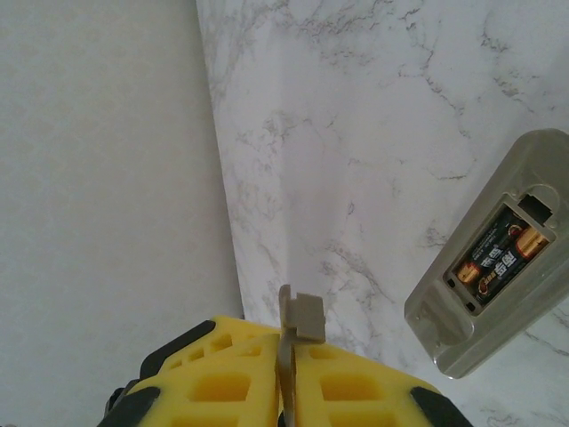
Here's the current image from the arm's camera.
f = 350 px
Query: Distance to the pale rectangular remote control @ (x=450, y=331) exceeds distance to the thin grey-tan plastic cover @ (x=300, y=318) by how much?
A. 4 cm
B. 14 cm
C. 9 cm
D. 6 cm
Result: C. 9 cm
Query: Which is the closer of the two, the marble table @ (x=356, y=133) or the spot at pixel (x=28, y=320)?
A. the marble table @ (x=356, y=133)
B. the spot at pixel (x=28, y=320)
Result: A. the marble table @ (x=356, y=133)
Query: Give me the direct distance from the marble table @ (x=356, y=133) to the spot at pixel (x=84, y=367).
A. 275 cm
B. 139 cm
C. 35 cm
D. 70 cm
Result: D. 70 cm
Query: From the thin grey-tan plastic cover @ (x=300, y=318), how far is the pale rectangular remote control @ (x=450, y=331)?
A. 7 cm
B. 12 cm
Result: B. 12 cm
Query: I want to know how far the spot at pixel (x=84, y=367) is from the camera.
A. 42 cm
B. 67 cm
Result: B. 67 cm
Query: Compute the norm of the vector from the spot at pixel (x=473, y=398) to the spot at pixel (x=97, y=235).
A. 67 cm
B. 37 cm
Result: A. 67 cm
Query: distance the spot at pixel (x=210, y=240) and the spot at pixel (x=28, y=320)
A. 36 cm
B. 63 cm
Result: A. 36 cm
